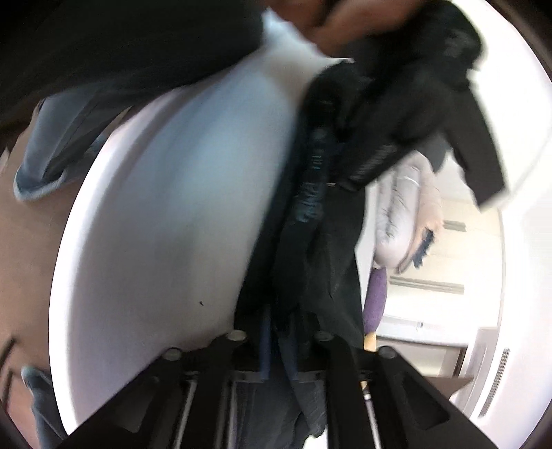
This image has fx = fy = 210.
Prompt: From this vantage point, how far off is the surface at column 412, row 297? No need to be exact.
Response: 234 cm.

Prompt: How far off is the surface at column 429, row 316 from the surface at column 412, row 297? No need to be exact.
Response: 38 cm.

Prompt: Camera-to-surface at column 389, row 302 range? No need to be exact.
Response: 248 cm.

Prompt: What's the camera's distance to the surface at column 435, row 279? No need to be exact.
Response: 222 cm.

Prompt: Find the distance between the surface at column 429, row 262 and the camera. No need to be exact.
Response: 232 cm.

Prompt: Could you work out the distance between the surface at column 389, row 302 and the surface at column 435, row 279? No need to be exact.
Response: 73 cm.

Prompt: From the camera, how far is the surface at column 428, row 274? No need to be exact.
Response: 229 cm.

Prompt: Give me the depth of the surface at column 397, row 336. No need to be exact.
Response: 243 cm.

